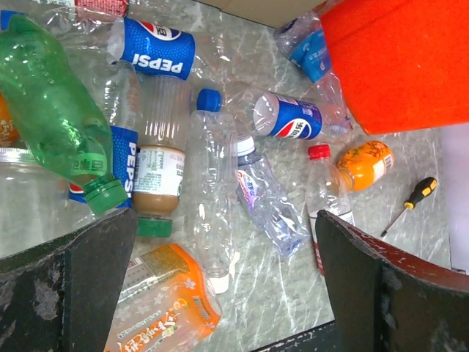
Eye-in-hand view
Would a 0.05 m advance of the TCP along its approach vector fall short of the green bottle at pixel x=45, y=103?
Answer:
Yep.
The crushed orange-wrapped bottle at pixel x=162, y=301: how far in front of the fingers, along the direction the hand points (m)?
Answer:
0.016 m.
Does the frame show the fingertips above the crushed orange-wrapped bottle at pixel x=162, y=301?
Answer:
Yep.
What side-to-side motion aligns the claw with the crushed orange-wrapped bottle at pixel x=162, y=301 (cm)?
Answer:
6.5 cm left.
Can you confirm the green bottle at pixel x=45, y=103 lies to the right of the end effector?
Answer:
Nope.
